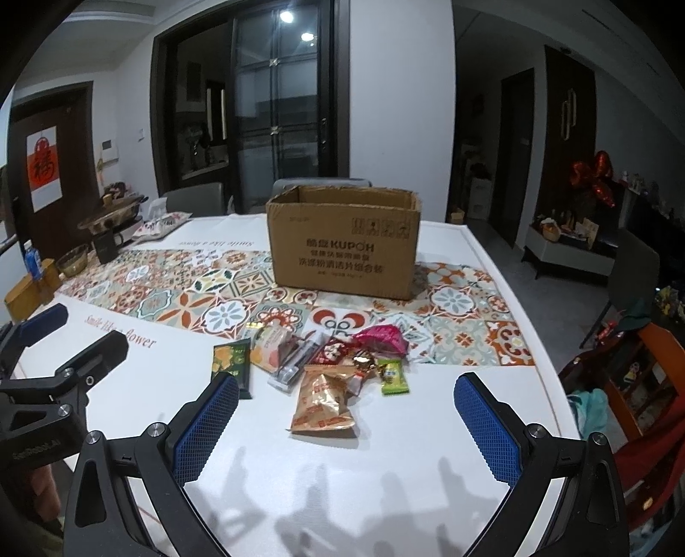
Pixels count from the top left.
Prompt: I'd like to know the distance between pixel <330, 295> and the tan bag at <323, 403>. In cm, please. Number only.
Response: 23

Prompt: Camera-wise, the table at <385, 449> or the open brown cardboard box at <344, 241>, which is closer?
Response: table

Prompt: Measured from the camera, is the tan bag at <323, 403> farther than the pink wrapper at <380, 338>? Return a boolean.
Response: False

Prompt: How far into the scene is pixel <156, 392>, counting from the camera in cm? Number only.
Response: 26

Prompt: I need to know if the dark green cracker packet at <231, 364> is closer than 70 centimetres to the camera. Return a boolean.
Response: True

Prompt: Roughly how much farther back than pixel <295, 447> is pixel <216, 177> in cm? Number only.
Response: 213

